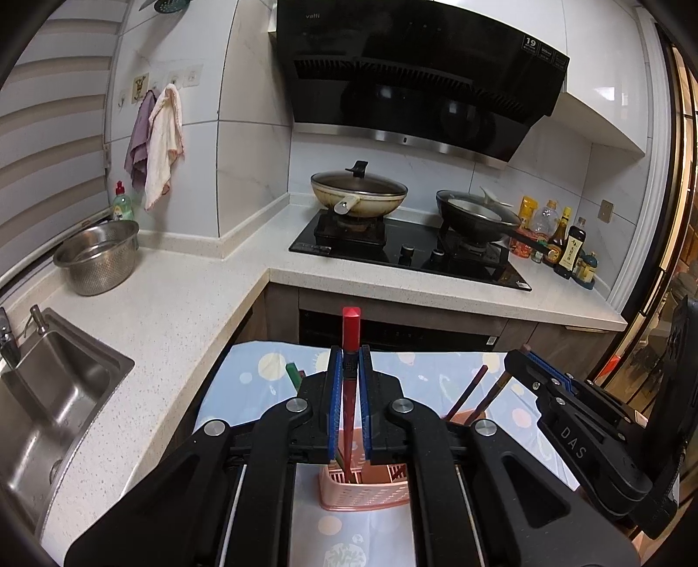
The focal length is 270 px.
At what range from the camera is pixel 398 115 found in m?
0.827

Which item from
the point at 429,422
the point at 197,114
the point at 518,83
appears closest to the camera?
the point at 429,422

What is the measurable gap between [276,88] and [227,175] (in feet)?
1.332

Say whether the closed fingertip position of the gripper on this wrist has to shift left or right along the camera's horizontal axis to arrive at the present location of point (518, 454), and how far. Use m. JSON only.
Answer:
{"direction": "right", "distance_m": 0.042}

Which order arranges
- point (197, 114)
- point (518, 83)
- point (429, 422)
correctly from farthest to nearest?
point (518, 83), point (197, 114), point (429, 422)

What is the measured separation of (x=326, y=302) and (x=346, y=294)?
6.6cm

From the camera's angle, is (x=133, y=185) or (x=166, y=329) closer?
(x=166, y=329)

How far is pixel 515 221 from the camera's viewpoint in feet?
2.482

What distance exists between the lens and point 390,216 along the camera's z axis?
43.49 inches

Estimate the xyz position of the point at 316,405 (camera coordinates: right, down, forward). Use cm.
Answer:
(-1.1, 3.9, 7.9)

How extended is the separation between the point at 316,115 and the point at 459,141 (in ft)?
1.820

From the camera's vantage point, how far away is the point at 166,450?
10.30 inches

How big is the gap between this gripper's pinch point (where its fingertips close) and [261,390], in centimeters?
33.8

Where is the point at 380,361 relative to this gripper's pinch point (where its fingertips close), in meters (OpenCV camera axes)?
(0.055, 0.108, 0.341)

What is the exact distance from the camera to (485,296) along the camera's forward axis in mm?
650

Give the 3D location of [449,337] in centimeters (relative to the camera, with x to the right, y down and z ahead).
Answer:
(28.0, 15.4, 70.9)

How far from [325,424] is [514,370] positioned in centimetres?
15.3

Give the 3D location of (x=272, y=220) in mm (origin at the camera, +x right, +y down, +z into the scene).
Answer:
(-281, -228, 927)

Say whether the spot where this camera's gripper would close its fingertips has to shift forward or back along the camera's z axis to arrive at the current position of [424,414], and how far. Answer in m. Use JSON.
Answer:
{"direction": "back", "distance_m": 0.062}

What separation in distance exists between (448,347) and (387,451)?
2.425ft

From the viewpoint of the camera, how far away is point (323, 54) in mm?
571

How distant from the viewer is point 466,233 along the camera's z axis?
2.665 ft

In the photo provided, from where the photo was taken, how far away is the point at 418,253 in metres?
0.812

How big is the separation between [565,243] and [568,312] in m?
0.397

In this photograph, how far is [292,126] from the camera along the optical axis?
972 millimetres

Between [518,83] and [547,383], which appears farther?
[518,83]
